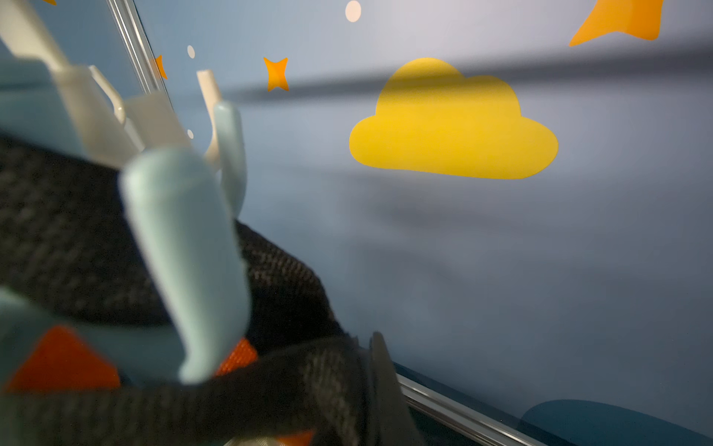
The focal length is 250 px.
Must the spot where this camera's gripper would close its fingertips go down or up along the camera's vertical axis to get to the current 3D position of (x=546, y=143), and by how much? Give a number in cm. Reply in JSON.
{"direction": "up", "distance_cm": 12.4}

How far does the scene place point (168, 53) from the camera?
493mm

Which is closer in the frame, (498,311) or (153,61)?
(498,311)

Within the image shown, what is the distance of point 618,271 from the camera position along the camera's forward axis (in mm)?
288

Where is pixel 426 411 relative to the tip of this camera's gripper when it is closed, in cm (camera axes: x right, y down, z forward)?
(13.6, 31.3, 40.1)

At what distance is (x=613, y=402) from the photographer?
0.349m

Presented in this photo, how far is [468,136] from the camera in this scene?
30.5cm

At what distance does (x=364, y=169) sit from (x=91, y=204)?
0.350m

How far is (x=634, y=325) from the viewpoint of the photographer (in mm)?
301

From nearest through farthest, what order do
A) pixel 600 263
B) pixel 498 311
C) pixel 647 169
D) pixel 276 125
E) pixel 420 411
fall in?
pixel 647 169
pixel 600 263
pixel 498 311
pixel 276 125
pixel 420 411

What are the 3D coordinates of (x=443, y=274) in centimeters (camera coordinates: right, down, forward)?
(14.3, 9.0, 40.4)

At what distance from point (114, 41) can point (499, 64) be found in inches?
28.21

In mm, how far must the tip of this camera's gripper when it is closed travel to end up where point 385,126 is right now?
304

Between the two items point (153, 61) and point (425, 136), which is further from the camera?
point (153, 61)

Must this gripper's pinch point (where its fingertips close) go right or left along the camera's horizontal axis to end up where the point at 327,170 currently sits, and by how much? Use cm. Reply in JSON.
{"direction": "left", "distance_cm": 5.2}

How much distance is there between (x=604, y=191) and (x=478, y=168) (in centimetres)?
12.6

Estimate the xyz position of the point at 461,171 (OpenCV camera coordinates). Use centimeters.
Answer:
(13.8, -5.3, 32.6)

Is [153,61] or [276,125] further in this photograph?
[153,61]

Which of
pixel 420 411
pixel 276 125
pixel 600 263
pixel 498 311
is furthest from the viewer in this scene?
pixel 420 411

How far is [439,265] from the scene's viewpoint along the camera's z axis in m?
0.401

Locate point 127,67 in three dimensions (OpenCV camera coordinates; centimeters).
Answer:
(-48.3, -29.1, 52.7)

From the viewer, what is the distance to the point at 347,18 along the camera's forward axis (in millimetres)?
311

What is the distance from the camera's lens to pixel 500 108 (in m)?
0.278

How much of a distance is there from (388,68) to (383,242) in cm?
24.7

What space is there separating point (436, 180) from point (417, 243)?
0.348 feet

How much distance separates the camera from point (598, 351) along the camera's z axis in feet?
1.096

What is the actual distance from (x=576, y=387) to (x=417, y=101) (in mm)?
450
